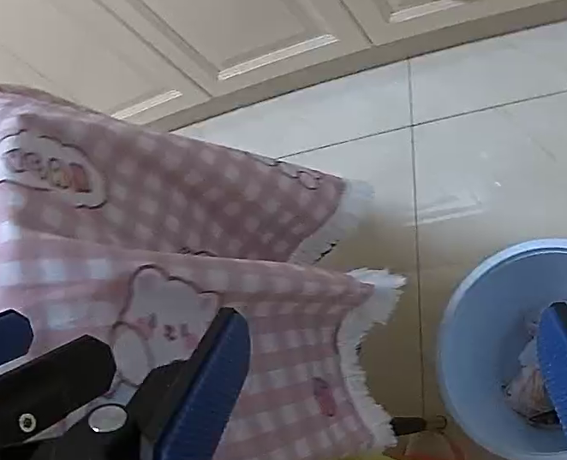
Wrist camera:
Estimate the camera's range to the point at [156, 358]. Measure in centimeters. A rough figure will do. About 27 centimeters from the camera.
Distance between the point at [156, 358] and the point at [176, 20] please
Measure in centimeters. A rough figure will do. Roughly 84 centimeters in a straight line.
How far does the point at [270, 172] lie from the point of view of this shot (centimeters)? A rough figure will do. The camera is 45 centimeters from the point at [270, 172].
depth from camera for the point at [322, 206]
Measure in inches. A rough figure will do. The camera is 19 inches from the point at [322, 206].
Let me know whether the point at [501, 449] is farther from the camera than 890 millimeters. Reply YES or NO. NO
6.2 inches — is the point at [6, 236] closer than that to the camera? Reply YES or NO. NO
